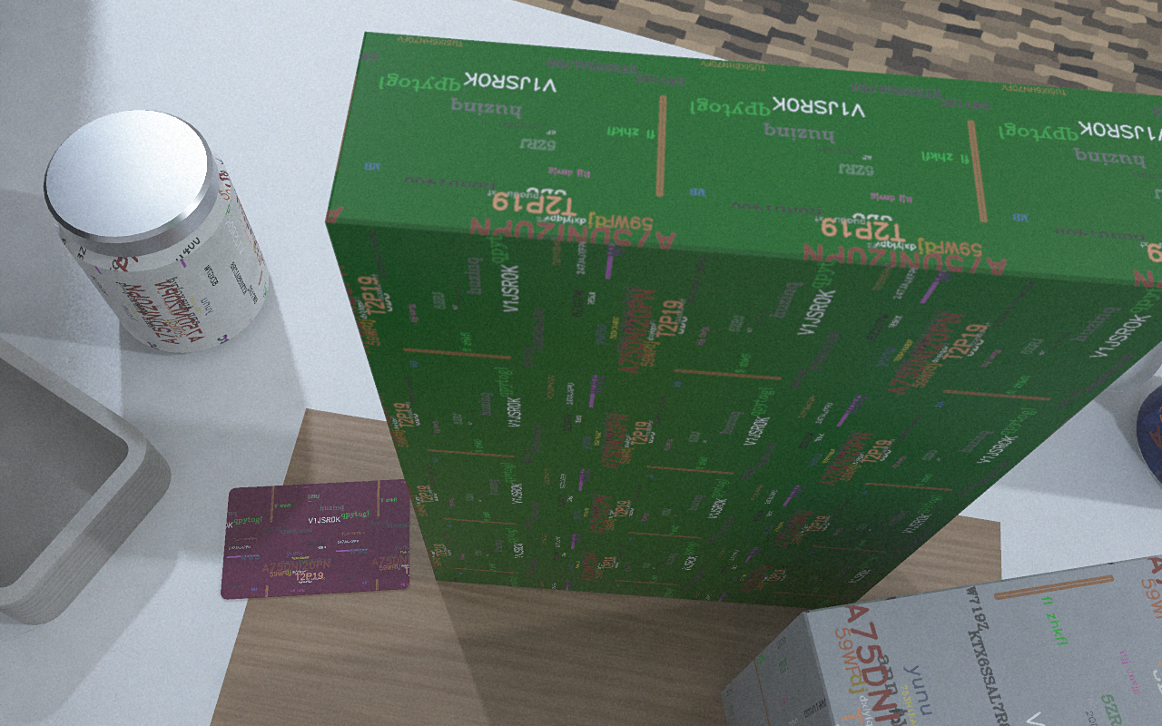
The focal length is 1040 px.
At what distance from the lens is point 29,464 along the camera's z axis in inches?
19.69

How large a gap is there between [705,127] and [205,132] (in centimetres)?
44.1

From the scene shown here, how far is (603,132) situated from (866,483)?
0.536ft

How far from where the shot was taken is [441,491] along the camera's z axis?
0.372 meters

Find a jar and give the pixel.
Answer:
(157, 229)

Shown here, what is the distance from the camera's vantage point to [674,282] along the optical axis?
0.768ft

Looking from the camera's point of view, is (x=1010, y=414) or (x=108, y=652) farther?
(x=108, y=652)

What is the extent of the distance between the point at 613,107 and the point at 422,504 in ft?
0.646

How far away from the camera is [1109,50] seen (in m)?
1.620

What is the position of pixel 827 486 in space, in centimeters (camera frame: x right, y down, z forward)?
(8.1, 4.1, 34.3)

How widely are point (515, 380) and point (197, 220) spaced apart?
23.8 centimetres

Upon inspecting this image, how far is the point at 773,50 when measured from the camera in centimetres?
158.9

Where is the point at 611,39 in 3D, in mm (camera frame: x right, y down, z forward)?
(19, -199, 641)

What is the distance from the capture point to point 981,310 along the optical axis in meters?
0.237

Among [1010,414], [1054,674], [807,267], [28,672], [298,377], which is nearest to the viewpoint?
[807,267]

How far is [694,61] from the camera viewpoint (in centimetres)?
24.5

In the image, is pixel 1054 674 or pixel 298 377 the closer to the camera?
pixel 1054 674

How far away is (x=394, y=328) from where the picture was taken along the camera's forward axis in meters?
0.262
